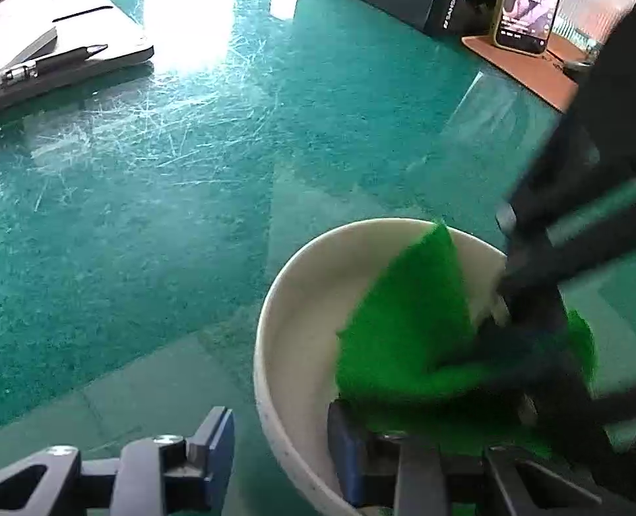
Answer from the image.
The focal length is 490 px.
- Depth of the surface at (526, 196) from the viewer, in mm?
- around 123 mm
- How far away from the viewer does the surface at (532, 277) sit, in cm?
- around 11.9 cm
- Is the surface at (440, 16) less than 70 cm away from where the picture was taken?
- yes
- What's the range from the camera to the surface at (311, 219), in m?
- around 0.247 m
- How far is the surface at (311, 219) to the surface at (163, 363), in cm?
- around 10.6 cm
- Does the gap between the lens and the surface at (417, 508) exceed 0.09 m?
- no
